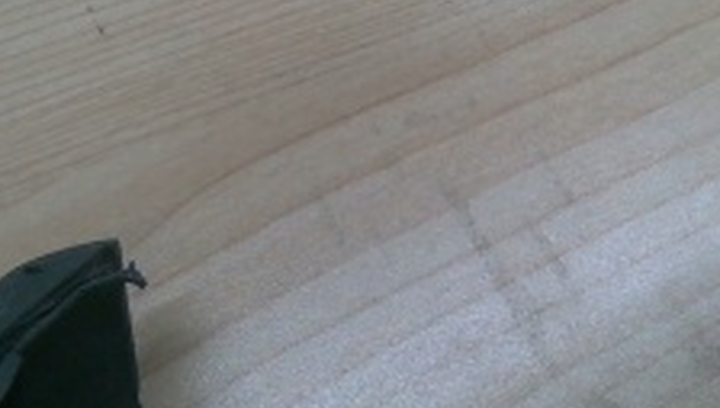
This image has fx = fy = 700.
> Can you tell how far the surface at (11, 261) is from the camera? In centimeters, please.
About 11.1 centimeters from the camera.
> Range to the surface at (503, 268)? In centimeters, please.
About 10.4 centimeters.
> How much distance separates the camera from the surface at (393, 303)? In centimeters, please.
Maybe 10.3 centimeters.
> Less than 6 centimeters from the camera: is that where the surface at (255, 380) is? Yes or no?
No.
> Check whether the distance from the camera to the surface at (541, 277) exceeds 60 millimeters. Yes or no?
Yes.
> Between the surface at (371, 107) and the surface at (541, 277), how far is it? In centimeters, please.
approx 4.1 centimeters
